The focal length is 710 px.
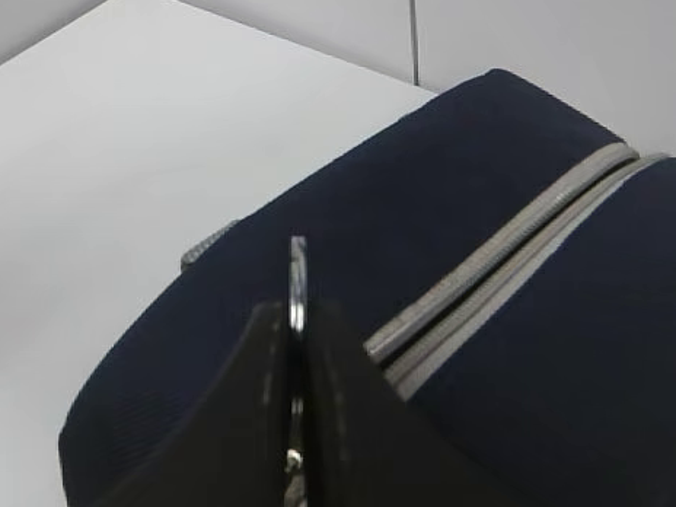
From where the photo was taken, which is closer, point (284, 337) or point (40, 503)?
point (284, 337)

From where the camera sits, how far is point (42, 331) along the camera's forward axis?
1.589ft

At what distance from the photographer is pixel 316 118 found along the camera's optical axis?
61.6 cm

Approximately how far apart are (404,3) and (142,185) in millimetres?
265

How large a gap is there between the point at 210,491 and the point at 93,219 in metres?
0.524

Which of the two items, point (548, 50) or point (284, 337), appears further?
point (548, 50)

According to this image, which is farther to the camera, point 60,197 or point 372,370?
point 60,197

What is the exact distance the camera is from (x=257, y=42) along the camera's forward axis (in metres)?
0.721

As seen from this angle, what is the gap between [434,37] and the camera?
0.584 m

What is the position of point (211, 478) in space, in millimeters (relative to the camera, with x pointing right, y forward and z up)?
(-12, 72, -22)

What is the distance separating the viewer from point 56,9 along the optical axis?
2.574ft

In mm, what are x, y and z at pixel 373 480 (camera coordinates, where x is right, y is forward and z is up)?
(3, 72, -22)

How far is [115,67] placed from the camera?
0.723m

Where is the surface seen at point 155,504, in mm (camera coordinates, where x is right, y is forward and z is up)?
(-17, 67, -23)

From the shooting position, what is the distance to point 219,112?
642 mm

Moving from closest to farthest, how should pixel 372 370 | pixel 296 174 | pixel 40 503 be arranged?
1. pixel 372 370
2. pixel 40 503
3. pixel 296 174

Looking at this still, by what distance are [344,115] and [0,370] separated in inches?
13.14

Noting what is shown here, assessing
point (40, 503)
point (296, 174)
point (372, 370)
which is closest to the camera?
point (372, 370)

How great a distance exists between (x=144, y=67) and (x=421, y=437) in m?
0.700

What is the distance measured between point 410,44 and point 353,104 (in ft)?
0.230

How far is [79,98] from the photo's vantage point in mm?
689

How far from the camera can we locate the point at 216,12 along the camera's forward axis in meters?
0.792

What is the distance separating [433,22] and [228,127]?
197 mm
